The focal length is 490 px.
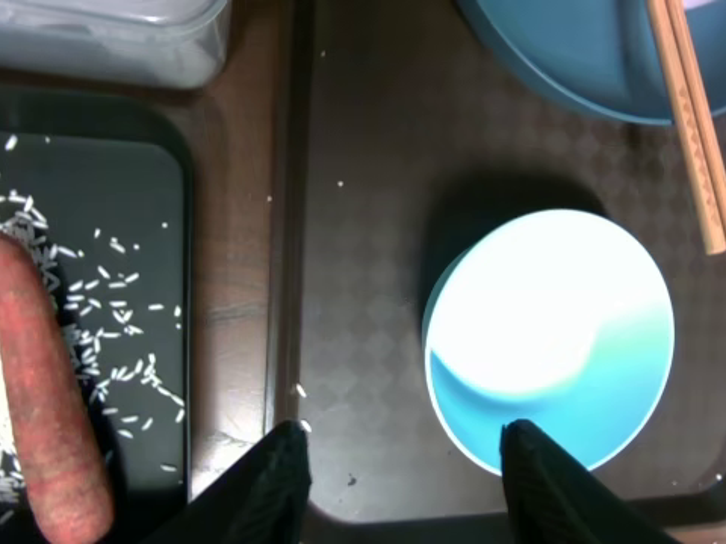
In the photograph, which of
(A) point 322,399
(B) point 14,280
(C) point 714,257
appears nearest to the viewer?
(B) point 14,280

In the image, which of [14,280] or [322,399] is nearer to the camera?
[14,280]

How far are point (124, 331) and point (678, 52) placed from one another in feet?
0.889

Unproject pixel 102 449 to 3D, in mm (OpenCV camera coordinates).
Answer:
(-114, 78, 224)

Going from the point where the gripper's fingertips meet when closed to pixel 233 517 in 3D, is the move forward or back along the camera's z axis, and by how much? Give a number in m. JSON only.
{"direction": "back", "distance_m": 0.034}

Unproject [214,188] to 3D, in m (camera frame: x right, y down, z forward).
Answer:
(-0.066, -0.037, 0.224)

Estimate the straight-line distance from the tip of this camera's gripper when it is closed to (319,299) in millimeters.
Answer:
144

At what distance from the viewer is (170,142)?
219 millimetres

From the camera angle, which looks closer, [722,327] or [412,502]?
[412,502]

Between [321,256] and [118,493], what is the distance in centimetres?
13.9

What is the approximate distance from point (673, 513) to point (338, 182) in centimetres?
27.1

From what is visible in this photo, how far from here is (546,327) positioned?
251 mm

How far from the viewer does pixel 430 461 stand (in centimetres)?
25.1

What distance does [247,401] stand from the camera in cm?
23.4

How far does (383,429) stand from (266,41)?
0.624ft

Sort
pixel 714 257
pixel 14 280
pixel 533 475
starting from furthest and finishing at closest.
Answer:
pixel 714 257 → pixel 14 280 → pixel 533 475

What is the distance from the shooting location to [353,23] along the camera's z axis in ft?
0.744

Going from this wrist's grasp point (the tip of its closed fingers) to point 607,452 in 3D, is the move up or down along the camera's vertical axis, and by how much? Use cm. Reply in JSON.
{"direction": "down", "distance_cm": 4.9}

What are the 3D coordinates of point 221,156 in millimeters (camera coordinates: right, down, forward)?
(-62, -51, 223)

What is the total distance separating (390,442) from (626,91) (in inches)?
8.57

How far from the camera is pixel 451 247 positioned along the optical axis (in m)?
0.243

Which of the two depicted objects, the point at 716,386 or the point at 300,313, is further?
the point at 716,386

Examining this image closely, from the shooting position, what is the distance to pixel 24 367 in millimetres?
198

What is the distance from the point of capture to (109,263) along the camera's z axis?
0.218 metres

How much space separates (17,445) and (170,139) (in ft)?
0.446

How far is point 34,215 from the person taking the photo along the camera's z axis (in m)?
0.212

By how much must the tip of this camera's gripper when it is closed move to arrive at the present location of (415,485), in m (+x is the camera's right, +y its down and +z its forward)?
(0.021, 0.076, 0.155)
